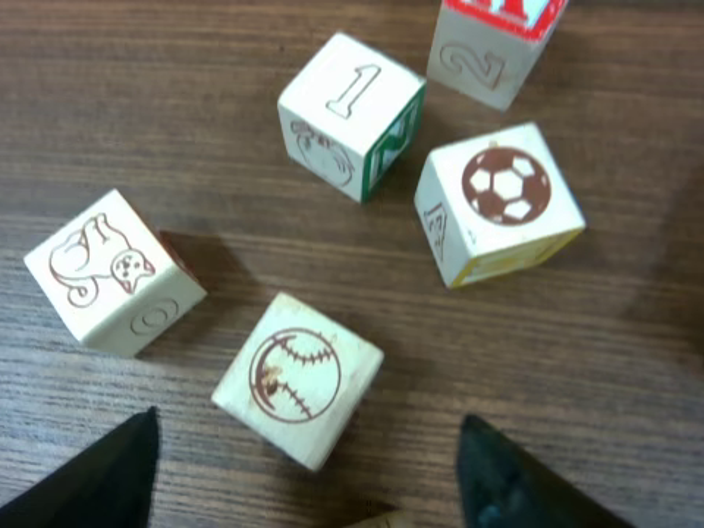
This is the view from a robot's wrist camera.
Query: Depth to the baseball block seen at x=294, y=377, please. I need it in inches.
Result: The camera is 4.3 inches from the baseball block seen at x=294, y=377.
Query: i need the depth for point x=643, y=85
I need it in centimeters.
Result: I'd estimate 17.3 centimeters.
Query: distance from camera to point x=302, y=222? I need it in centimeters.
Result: It's 15.4 centimeters away.
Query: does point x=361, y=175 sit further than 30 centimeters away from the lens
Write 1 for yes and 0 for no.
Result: 0
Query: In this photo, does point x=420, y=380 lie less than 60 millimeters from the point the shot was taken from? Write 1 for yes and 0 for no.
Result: 0
